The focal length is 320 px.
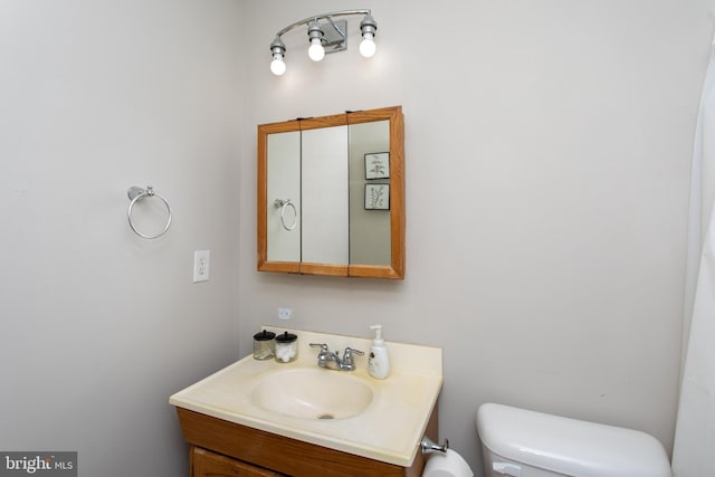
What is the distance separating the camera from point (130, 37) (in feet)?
3.47

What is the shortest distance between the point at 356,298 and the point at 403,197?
46cm

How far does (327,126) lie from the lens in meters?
1.31

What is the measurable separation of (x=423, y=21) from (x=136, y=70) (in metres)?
1.03

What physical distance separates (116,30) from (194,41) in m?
0.32

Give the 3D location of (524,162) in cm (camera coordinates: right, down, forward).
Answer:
(57, -26, 109)

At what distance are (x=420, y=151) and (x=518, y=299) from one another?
64cm

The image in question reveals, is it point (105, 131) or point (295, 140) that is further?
point (295, 140)

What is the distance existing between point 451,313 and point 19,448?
1.30 meters

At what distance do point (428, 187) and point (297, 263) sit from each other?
2.03ft

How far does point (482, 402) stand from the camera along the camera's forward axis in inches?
45.5

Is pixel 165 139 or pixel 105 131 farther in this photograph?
pixel 165 139

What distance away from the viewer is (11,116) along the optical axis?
0.81 meters

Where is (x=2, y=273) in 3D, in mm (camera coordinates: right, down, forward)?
(-880, 86, 795)

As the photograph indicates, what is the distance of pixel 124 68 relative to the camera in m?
1.04

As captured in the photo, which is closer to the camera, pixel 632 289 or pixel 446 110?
pixel 632 289

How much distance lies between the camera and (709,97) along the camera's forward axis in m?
0.87

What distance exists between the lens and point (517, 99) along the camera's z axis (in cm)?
110

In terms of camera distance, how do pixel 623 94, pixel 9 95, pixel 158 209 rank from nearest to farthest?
pixel 9 95 → pixel 623 94 → pixel 158 209

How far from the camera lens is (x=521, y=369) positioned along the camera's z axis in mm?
1109

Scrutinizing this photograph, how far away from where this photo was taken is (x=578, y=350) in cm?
104

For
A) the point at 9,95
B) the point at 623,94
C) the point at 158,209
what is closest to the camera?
the point at 9,95

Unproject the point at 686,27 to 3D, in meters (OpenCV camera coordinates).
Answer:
(0.95, -0.61, 0.93)
